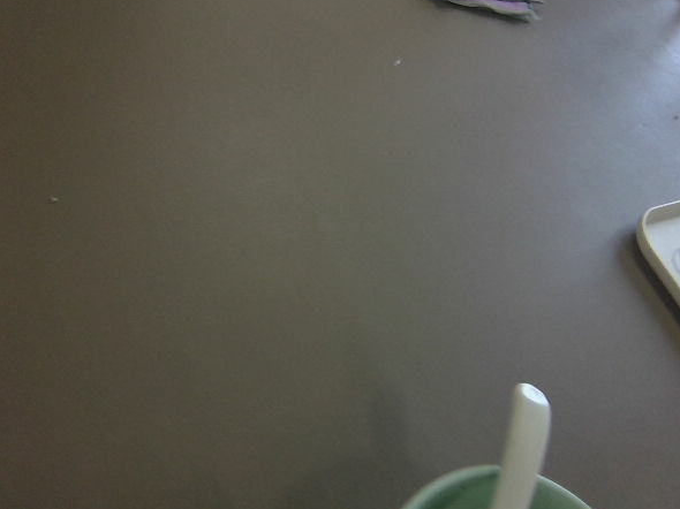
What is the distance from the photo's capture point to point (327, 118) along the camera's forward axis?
381 mm

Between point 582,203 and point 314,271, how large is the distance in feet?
0.788

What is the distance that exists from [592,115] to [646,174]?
7.2 centimetres

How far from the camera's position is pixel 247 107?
36.2 centimetres

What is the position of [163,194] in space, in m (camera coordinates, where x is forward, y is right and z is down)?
(0.308, -0.101, -0.035)

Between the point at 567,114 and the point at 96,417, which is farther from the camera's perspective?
the point at 567,114

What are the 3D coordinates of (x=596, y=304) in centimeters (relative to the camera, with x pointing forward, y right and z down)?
(36.9, 17.9, 3.5)

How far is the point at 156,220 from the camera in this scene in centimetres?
29.8

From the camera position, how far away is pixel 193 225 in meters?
0.303

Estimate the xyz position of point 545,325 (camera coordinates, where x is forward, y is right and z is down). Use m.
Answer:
(0.345, 0.134, 0.046)

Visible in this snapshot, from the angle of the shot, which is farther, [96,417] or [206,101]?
[206,101]

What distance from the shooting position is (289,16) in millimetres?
428

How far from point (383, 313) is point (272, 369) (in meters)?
0.075

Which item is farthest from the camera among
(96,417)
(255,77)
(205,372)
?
(255,77)

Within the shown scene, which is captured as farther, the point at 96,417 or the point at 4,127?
the point at 4,127

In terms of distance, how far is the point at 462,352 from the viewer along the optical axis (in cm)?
31.4

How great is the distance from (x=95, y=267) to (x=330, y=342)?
12.7 centimetres

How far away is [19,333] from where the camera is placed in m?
0.247

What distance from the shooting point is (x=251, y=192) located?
32.7 cm

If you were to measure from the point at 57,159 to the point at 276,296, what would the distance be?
5.62 inches

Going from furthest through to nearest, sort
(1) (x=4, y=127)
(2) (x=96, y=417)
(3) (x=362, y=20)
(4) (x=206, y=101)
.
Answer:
(3) (x=362, y=20)
(4) (x=206, y=101)
(1) (x=4, y=127)
(2) (x=96, y=417)

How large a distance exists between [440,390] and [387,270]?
7.9cm

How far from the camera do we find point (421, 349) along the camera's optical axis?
0.307m
